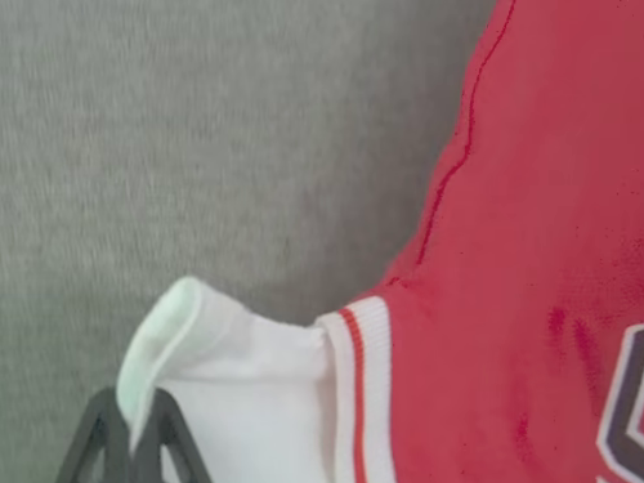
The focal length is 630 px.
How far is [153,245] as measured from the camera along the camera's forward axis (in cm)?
15.8

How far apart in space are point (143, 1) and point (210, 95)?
1.36 inches

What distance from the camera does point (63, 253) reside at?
147mm

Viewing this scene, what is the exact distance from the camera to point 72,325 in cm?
14.1

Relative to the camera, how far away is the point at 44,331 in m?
0.138

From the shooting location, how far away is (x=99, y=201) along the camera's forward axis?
0.156 m

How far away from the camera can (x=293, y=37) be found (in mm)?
205

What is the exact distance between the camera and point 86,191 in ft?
0.510

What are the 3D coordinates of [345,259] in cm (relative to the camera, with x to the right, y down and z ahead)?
(0.6, 0.5, 18.3)

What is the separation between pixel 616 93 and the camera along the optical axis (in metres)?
0.203

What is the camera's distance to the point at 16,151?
0.495 feet

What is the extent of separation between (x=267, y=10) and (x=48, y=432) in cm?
14.1

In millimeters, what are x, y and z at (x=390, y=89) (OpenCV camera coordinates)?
(19, -45, 214)

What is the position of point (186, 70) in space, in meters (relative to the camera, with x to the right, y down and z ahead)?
(-0.038, -0.048, 0.183)
